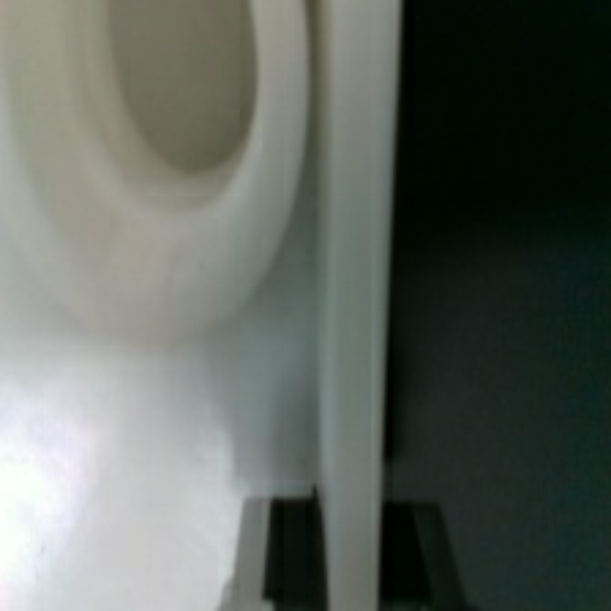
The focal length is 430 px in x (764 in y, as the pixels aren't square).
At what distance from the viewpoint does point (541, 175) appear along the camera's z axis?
8.9 cm

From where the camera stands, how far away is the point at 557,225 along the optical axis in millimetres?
92

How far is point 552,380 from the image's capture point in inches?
3.94

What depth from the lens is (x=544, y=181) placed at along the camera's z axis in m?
0.090

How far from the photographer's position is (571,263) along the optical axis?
0.308 ft

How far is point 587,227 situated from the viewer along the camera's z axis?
92mm

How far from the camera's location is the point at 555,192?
0.090 meters

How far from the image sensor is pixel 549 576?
0.371 feet

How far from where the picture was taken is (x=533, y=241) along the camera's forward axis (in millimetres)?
92
